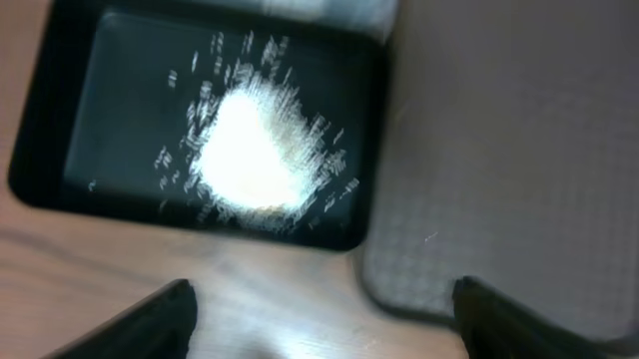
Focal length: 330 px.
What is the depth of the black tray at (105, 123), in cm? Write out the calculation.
True span ≈ 27.3 cm
Edge pixels: (31, 91), (376, 141)
Span in pixels = √((376 - 31)² + (141 - 91)²) = 349 px
Distance from the camera = focal length × true span / span in pixels = 330 × 27.3 / 349 = 25.8 cm
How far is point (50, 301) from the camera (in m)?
0.27
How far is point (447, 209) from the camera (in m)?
0.30
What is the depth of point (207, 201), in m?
0.28
